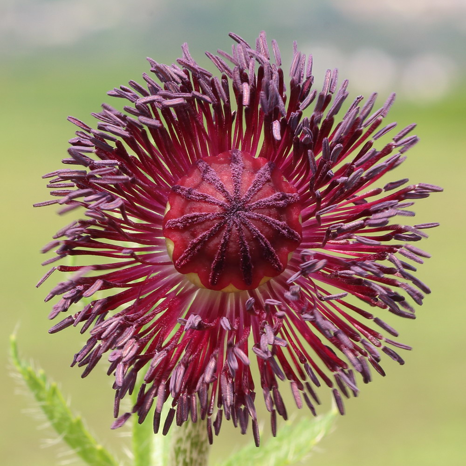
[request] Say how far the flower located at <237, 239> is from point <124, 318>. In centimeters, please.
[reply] 1.9 centimeters
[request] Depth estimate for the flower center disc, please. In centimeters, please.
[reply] 12.3 centimeters
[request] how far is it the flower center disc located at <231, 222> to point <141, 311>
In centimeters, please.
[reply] 1.8 centimeters
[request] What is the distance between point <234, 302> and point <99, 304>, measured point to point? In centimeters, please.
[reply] 2.1 centimeters
